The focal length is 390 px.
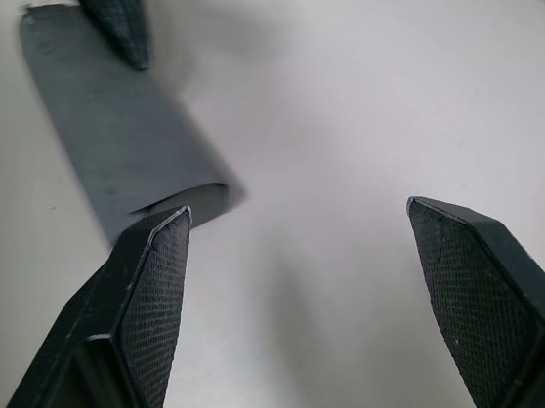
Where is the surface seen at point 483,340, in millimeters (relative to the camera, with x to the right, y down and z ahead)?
(38, 24, 70)

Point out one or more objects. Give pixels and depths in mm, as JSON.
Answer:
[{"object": "grey case", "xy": [119, 138], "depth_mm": 181}]

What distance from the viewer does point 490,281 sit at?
67 millimetres

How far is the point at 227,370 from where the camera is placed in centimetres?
15.9

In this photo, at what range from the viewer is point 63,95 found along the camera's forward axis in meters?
0.193

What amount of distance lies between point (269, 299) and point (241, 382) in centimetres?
3.7

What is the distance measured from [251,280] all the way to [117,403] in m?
0.122

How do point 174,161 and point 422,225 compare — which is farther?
point 174,161

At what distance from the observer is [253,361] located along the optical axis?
6.40 inches

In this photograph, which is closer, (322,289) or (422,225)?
(422,225)

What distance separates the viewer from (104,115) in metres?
0.187

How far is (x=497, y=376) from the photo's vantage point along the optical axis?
6.7 centimetres

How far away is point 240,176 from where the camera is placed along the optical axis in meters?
0.218

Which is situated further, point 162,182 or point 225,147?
point 225,147

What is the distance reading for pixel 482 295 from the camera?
7.0 centimetres

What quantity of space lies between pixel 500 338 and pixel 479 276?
0.035ft

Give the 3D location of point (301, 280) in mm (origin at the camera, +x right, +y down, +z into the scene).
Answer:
(14, 36, 185)
